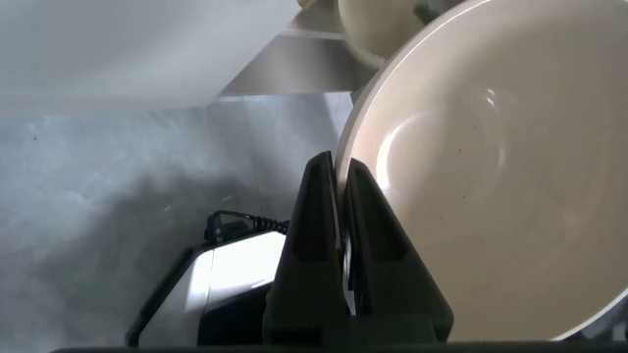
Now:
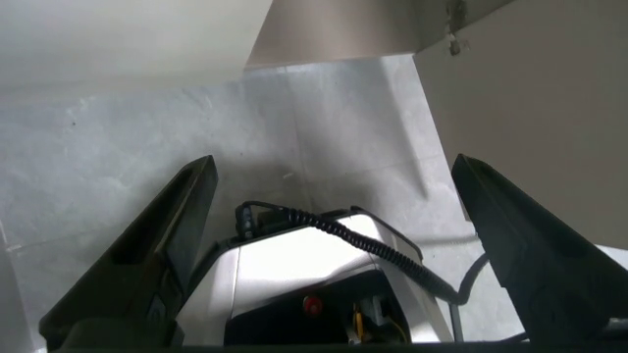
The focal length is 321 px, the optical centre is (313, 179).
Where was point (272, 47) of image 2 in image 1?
[237, 80]
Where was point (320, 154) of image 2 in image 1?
[272, 173]
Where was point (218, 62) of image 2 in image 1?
[197, 92]
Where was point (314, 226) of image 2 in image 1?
[276, 230]
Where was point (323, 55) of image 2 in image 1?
[279, 89]
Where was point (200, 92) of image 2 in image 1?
[165, 114]
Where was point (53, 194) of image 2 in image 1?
[7, 208]
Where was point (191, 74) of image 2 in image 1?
[170, 99]
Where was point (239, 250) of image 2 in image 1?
[213, 252]
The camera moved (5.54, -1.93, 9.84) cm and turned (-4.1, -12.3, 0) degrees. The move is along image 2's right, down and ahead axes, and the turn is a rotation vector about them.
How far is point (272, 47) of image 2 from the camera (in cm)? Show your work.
Same point in image 1: (237, 80)
Lens distortion: small
With the camera's turn undone = (237, 80) rotated by (4.1, 12.3, 0) degrees = (306, 57)
Shift in x = 306 - 272 = 34 px
Pixels from centre = 306 - 313 = -7 px
Depth = (focal length * move right - pixels from centre * move ahead) / shift = (321 * 5.54 - (-7) * 9.84) / 34 = (1778.34 - (-68.88)) / 34 = 1847.22 / 34 = 54.3 cm
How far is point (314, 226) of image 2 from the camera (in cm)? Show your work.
Same point in image 1: (276, 230)
Lens distortion: small
With the camera's turn undone = (276, 230) rotated by (4.1, 12.3, 0) degrees = (345, 207)
Shift in x = 345 - 314 = 31 px
Pixels from centre = 345 - 313 = 32 px
Depth = (focal length * move right - pixels from centre * move ahead) / shift = (321 * 5.54 - 32 * 9.84) / 31 = (1778.34 - 314.88) / 31 = 1463.46 / 31 = 47.2 cm
